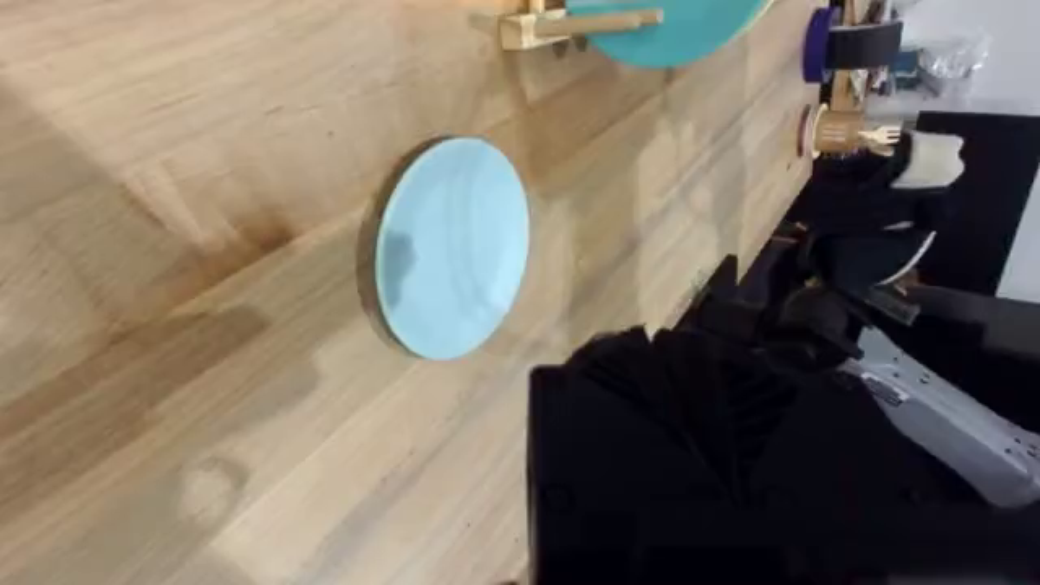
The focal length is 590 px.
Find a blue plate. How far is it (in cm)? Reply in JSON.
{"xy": [452, 238], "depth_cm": 30.6}
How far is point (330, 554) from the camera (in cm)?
28.9
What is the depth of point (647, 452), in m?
0.134
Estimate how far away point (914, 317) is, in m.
1.928
